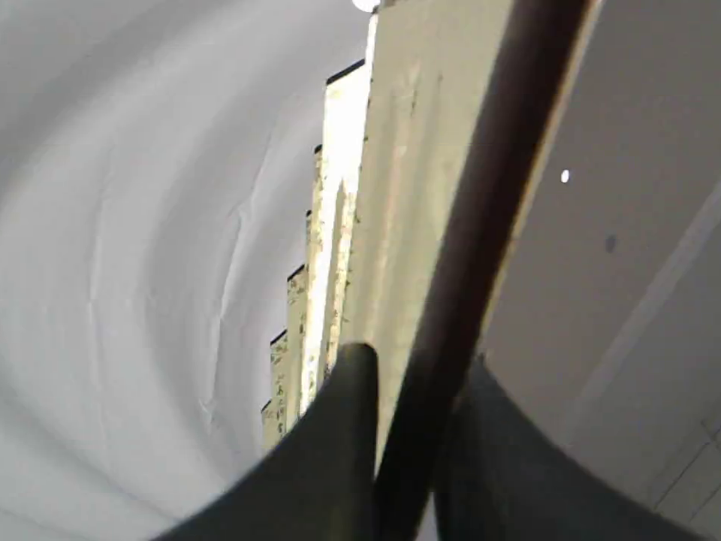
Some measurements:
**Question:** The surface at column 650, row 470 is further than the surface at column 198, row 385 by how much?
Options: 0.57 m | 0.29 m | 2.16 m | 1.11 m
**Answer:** 2.16 m

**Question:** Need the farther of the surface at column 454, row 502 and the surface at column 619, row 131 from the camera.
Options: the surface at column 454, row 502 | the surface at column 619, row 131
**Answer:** the surface at column 619, row 131

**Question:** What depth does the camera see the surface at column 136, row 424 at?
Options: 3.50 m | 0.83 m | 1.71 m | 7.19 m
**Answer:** 1.71 m

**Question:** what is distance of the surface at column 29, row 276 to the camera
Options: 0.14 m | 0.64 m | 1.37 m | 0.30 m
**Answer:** 1.37 m

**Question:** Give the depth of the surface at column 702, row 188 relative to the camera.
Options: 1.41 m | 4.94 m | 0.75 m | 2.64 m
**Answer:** 2.64 m

